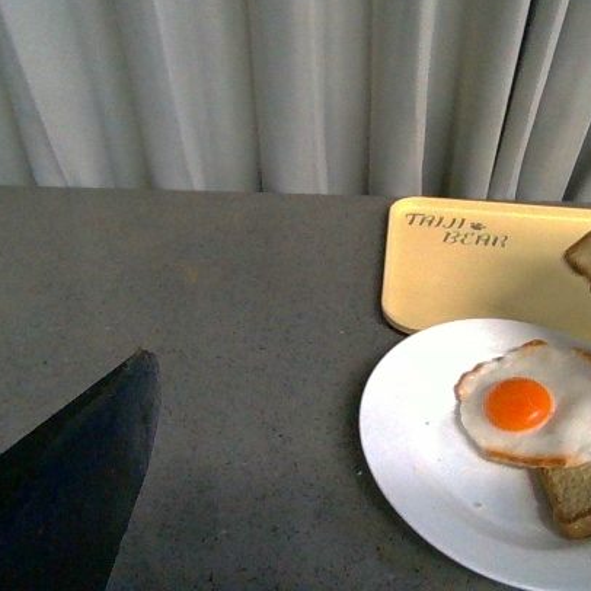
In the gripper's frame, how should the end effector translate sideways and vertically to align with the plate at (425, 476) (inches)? right 1.8 in, then down 8.8 in
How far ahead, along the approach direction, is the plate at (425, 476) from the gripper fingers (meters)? about 0.157 m
